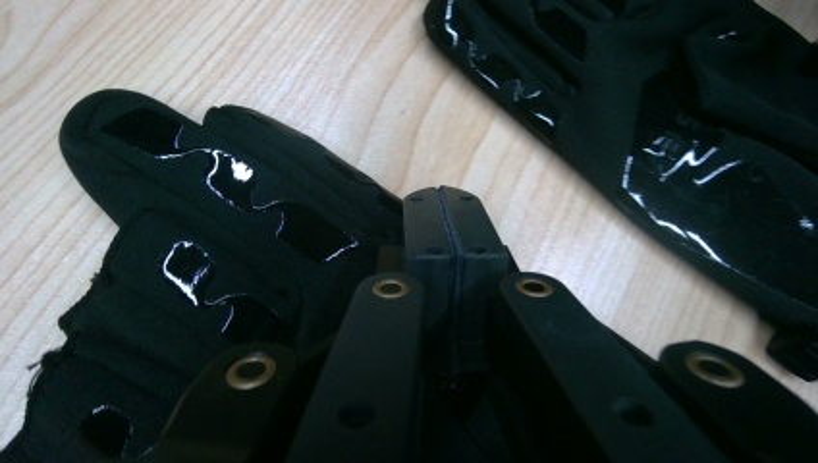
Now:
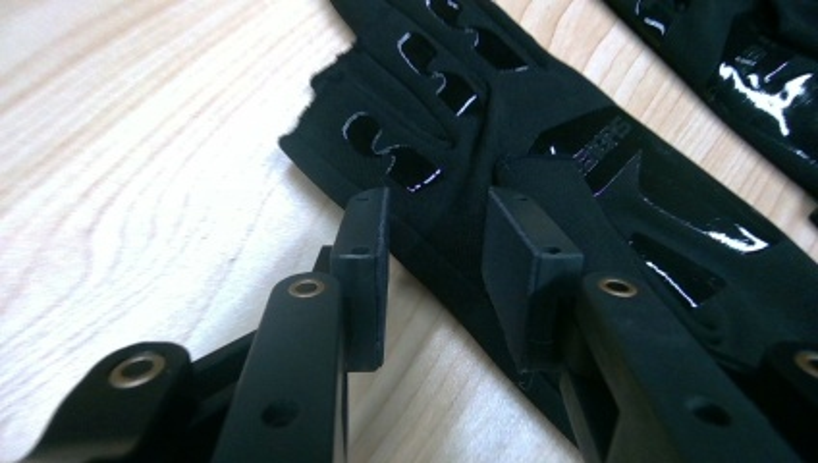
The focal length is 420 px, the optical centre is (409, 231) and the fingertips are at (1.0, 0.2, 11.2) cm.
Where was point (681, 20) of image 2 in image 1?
[574, 110]
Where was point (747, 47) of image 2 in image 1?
[660, 134]
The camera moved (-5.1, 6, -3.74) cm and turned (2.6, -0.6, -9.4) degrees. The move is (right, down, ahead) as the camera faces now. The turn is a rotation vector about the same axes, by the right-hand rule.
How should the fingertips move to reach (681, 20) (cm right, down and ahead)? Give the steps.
Same point in image 1: (574, 110)
Lens distortion: small
Without the rotation = (574, 110) rotated by (-2.6, 0.6, 9.4) degrees = (593, 158)
Shift in y = 158 − 20 = 138 px
Pixels from centre = 158 − 231 = -73 px
Depth = (focal length × move down − pixels from centre × move ahead) / shift = (420 × 6 − (-73) × (-3.74)) / 138 = (2520 − 273.02) / 138 = 2246.98 / 138 = 16.3 cm
Right of the camera ≈ 10.7 cm
Down from the camera ≈ -8.3 cm
Offset = (right, down, depth) − fingertips = (10.7, -8.3, 16.3) − (1.0, 0.2, 11.2) = (9.7, -8.5, 5.1) cm
Would closing now pinch that exact spot? no
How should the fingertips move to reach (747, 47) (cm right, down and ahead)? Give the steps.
Same point in image 1: (660, 134)
Lens distortion: small
Without the rotation = (660, 134) rotated by (-2.6, 0.6, 9.4) degrees = (675, 196)
Shift in y = 196 − 47 = 149 px
Pixels from centre = 196 − 231 = -35 px
Depth = (focal length × move down − pixels from centre × move ahead) / shift = (420 × 6 − (-35) × (-3.74)) / 149 = (2520 − 130.9) / 149 = 2389.1 / 149 = 16.0 cm
Right of the camera ≈ 13.0 cm
Down from the camera ≈ -7.1 cm
Offset = (right, down, depth) − fingertips = (13.0, -7.1, 16.0) − (1.0, 0.2, 11.2) = (12.0, -7.3, 4.8) cm
Would closing now pinch that exact spot? no
